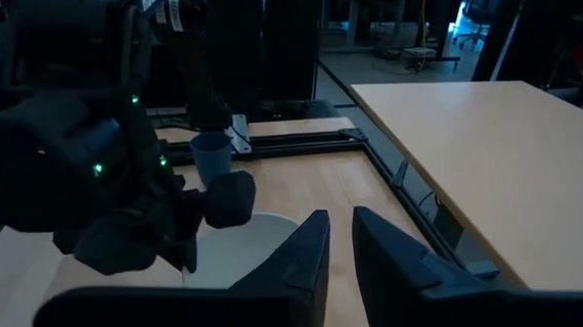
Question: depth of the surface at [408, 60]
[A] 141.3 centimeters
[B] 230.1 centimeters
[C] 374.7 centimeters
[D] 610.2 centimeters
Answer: C

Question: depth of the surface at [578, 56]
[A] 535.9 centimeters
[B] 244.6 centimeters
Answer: B

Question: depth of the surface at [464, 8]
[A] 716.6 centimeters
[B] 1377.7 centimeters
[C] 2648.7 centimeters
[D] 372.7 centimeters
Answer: D

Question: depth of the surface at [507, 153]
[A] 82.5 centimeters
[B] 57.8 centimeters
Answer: A

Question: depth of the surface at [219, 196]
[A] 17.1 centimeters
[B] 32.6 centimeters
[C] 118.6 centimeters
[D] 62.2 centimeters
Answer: B

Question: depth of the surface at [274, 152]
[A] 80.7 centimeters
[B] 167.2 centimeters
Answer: A

